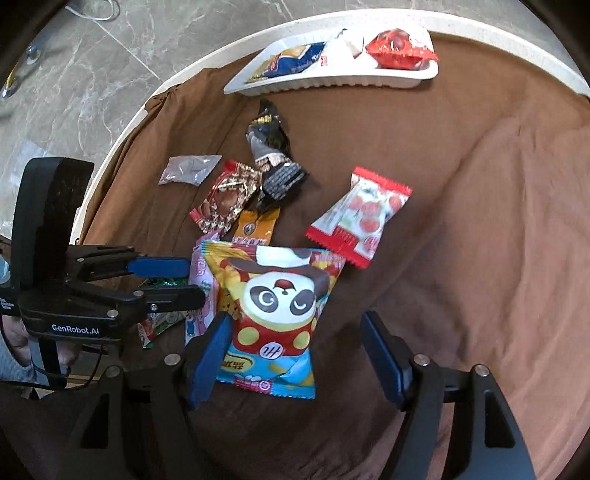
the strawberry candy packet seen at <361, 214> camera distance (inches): 5.2
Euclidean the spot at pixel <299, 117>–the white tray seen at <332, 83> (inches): 2.4
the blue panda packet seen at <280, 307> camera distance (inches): 4.4
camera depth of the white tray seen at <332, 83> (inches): 7.7
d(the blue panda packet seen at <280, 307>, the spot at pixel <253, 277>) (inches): 0.8
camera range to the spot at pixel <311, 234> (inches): 5.6
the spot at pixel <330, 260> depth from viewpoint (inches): 5.1
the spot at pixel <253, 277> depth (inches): 4.7
